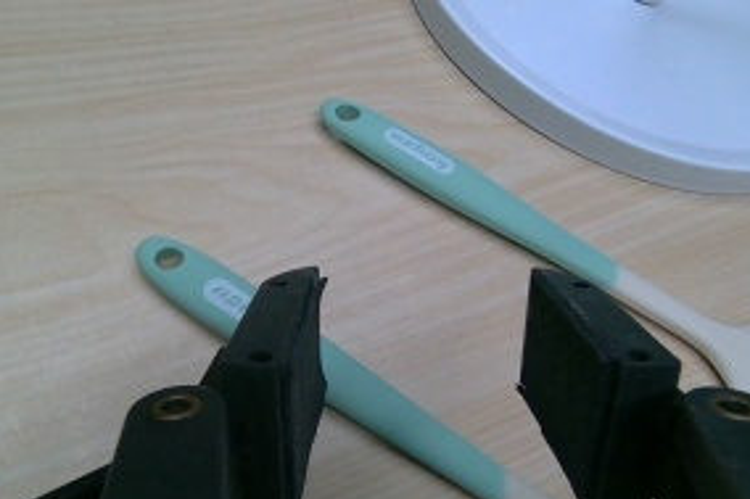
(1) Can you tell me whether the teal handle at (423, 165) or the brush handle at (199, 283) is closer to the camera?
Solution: The brush handle, by the look of it.
